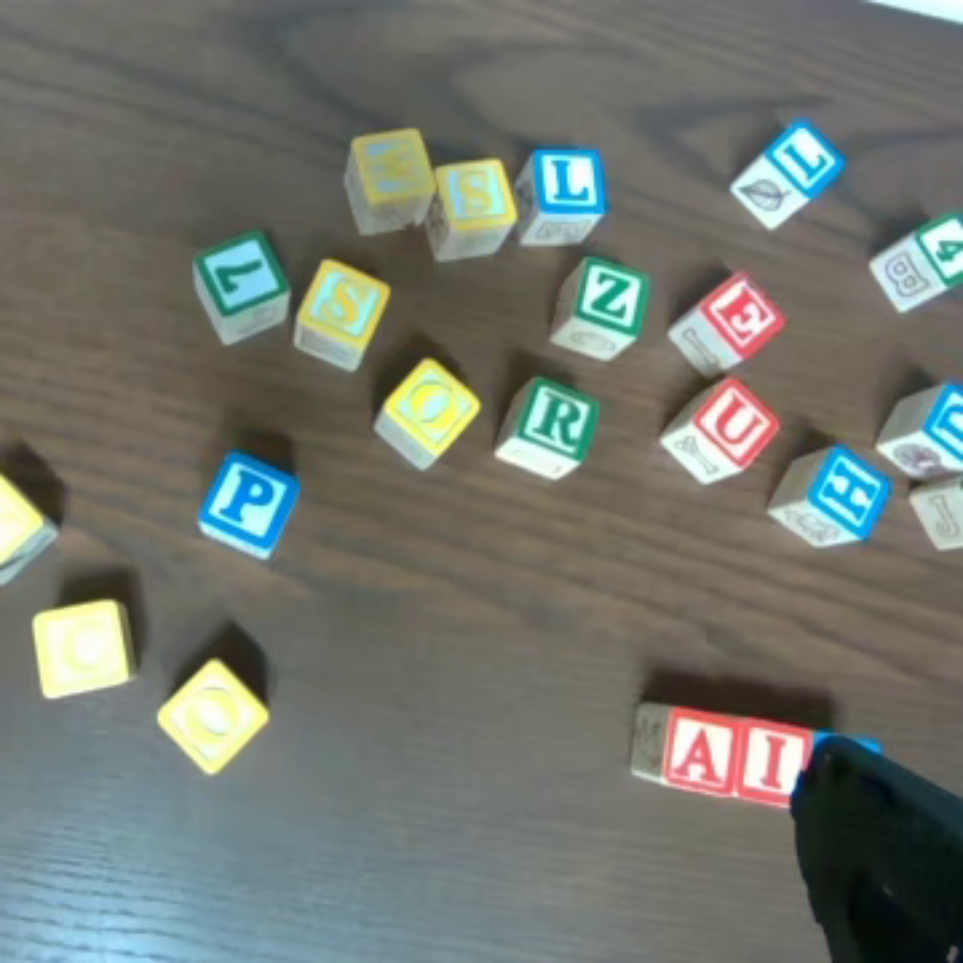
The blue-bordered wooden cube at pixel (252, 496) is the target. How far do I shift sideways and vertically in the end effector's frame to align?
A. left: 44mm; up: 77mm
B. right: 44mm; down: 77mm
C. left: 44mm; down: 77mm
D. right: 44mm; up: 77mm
C.
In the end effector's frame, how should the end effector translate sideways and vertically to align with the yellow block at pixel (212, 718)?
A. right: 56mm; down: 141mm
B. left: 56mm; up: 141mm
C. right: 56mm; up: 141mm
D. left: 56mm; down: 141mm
D.
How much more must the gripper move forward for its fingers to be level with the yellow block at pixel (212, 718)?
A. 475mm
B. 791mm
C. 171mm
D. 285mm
C.
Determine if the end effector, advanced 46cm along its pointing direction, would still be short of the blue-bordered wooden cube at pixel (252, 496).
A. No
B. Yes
A.
